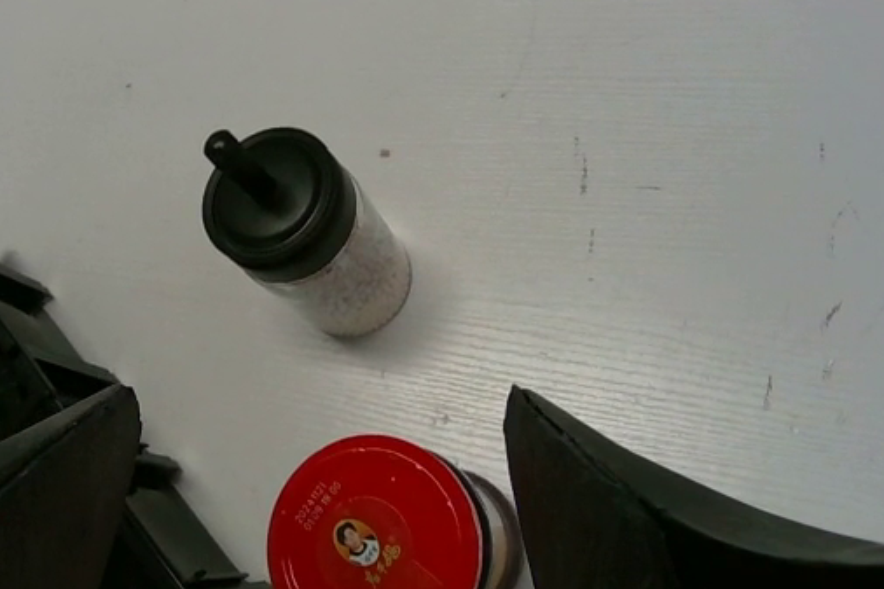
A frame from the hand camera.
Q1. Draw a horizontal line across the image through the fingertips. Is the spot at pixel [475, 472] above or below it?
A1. In the image, the spot at pixel [475, 472] is below the fingertips.

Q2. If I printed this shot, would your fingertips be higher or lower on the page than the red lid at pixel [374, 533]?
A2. The fingertips are higher in the shot.

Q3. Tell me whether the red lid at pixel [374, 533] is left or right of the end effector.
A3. The red lid at pixel [374, 533]? right.

